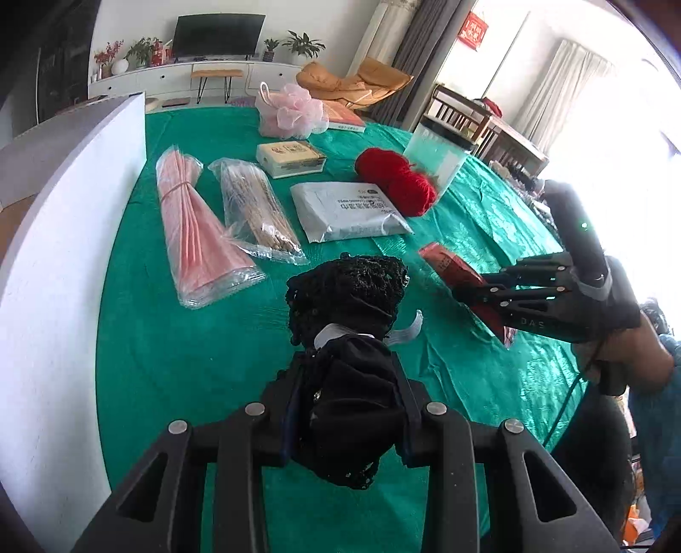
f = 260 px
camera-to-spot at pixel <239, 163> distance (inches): 8.7
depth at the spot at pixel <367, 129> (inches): 20.0
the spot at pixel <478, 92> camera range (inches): 74.8
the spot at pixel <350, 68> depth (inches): 78.4
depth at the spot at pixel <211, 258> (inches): 6.8
